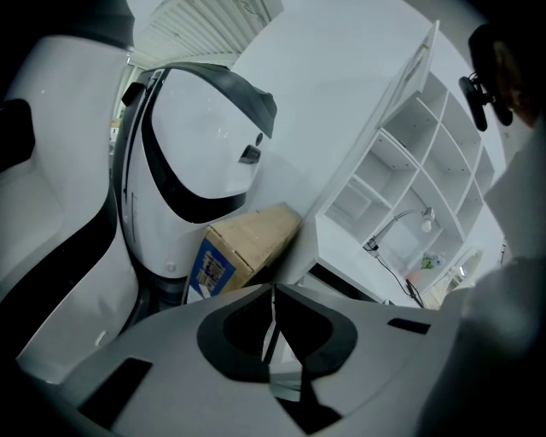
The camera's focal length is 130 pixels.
From where the picture was taken, the cardboard box near (244, 248) is about 28.9 centimeters away.
From where the picture was taken, the point at (166, 189) is about 30.9 centimeters away.
From where the picture was taken, the point at (196, 123) is about 26.1 centimeters away.
From where the picture was taken, the point at (232, 121) is about 30.3 centimeters away.
